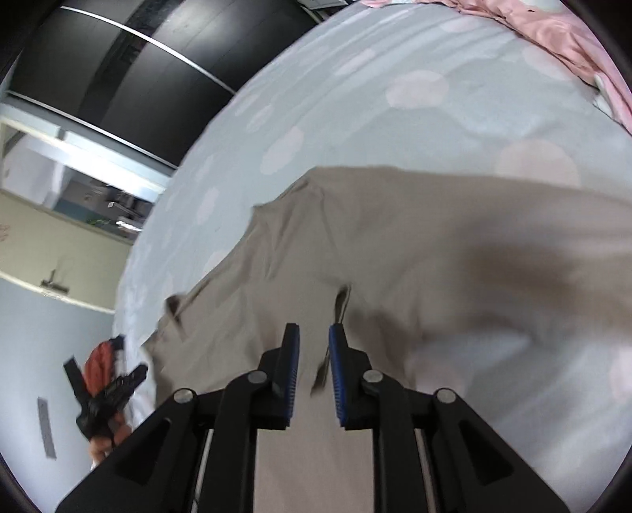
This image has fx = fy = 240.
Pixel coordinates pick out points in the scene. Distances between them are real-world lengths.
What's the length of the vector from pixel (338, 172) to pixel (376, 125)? It comes to 6.5 cm.
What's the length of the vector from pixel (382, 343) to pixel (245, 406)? It comes to 10.1 cm.
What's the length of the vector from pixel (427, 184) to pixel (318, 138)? It comes to 14.2 cm.
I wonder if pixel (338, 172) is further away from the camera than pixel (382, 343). yes
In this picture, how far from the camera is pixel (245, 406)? About 6.3 cm.
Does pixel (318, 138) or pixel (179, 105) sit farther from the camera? That's pixel (179, 105).
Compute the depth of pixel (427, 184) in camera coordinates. Pixel (427, 184) sits about 15.3 cm away.
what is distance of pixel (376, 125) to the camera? It's 19.8 cm away.
